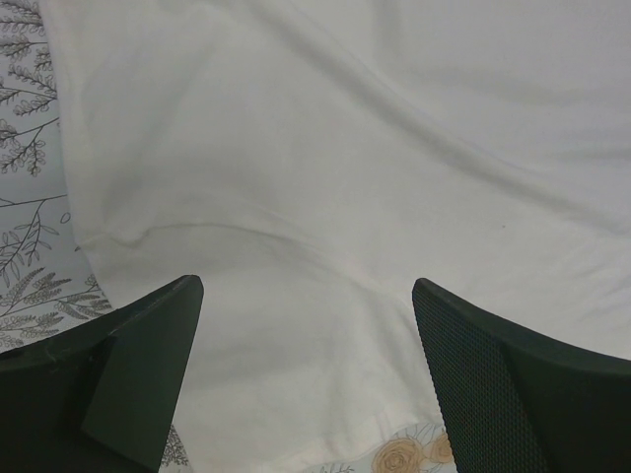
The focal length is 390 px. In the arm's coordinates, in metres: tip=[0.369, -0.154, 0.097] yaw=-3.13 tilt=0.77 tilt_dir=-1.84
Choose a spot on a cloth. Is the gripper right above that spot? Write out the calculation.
Cloth: at (314, 155)
Where the gripper would land: (270, 251)
Offset right in the image ≈ 0.026 m
Offset up in the image ≈ 0.055 m
Image right, in the arm's axes = (cos(yaw), sin(yaw)) = (cos(-3.13), sin(-3.13)) = (-1.000, -0.012)
Image up, in the arm's axes = (-sin(yaw), cos(yaw)) = (0.012, -1.000)
Move = offset right × image right + offset up × image up = 0.026 × (-1.000, -0.012) + 0.055 × (0.012, -1.000) = (-0.025, -0.055) m
Target = tip + move = (0.369, -0.154) + (-0.025, -0.055) = (0.344, -0.209) m
Distance to move = √((-0.025)² + (-0.055)²) = 0.060 m
Lined up (within 0.02 m)? 0.060 ≥ 0.02, so no
